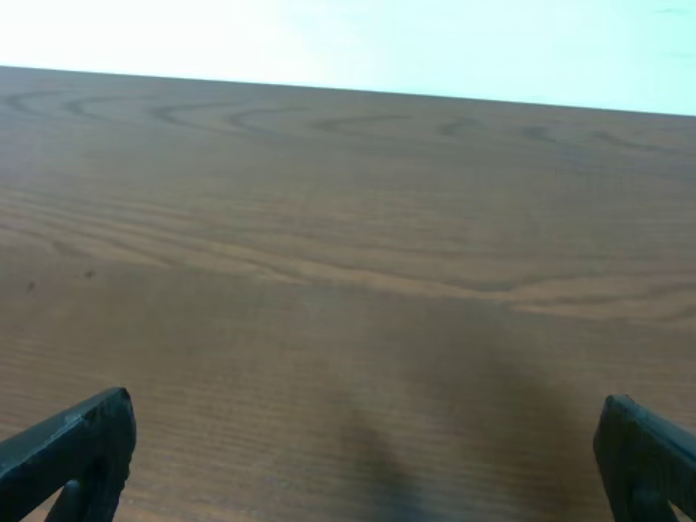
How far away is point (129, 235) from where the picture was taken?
373 mm

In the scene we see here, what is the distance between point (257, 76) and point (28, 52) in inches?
13.11

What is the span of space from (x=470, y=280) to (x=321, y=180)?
17.3cm

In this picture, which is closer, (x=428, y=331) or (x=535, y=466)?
(x=535, y=466)

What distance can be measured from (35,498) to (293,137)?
457 mm

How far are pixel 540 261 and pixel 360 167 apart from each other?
0.622 ft

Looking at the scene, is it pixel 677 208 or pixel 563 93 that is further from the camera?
pixel 563 93

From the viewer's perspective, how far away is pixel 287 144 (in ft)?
1.59

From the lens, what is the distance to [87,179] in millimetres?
437

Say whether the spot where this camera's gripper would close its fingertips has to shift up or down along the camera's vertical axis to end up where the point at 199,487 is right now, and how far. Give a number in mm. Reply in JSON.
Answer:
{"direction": "down", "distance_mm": 75}

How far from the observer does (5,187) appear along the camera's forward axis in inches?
16.86

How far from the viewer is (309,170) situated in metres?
0.44

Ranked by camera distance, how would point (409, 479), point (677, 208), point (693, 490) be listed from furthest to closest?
1. point (677, 208)
2. point (409, 479)
3. point (693, 490)

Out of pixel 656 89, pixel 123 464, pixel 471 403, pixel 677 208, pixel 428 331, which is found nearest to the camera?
pixel 123 464

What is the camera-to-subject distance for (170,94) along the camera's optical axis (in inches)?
22.78

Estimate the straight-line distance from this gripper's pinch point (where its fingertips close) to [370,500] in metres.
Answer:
0.15

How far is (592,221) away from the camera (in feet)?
1.24

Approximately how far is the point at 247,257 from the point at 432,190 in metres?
0.17

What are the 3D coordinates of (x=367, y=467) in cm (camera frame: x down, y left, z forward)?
(10.2, -1.0, 23.3)

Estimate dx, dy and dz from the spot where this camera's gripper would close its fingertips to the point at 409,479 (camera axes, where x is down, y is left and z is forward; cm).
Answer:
(7.2, -2.7, 13.3)

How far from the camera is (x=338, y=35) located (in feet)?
1.81

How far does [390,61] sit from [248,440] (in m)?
0.47

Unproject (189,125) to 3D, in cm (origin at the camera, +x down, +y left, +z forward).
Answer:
(-14.8, 17.2, 51.7)

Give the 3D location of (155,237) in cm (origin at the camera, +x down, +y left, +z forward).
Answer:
(-1.9, 15.0, 37.3)

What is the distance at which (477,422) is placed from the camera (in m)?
0.25

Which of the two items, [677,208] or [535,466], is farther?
[677,208]

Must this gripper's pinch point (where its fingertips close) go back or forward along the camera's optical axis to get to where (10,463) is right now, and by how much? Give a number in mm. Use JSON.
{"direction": "back", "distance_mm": 28}
